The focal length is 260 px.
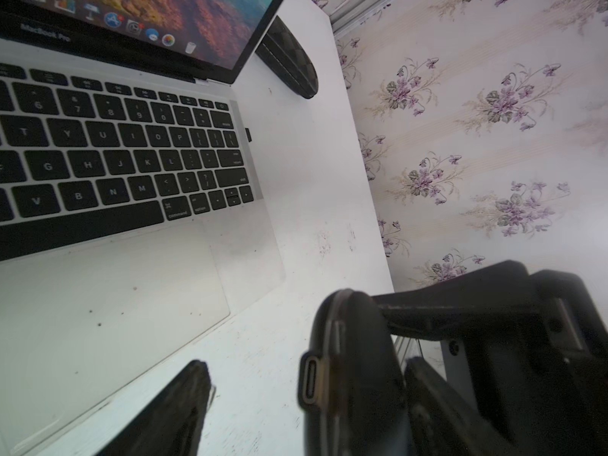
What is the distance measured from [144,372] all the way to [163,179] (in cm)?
13.4

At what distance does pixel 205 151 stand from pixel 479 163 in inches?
23.78

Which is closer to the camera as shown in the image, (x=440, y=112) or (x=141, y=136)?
(x=141, y=136)

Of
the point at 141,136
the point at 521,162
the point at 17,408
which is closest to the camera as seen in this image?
the point at 17,408

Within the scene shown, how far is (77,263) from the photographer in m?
0.160

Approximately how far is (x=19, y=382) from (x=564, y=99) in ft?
2.666

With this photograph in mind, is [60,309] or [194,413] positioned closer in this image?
[194,413]

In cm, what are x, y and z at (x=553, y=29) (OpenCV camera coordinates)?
(48.1, -35.7, 48.0)

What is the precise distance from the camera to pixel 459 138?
1.929 ft

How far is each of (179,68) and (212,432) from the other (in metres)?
0.295

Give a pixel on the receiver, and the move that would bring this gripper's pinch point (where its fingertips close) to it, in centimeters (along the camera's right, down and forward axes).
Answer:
[247,135], offset (-6.7, -15.0, 20.0)

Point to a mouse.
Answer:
(346, 343)

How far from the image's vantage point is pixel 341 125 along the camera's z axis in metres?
0.530

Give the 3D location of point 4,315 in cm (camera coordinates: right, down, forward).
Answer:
(-15.4, 4.2, 13.4)

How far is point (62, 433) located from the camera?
14.6 cm

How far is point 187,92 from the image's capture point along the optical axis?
23.9cm

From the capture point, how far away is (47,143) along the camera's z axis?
15.6cm

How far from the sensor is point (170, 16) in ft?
0.621

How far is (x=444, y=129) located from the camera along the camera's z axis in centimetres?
59.9
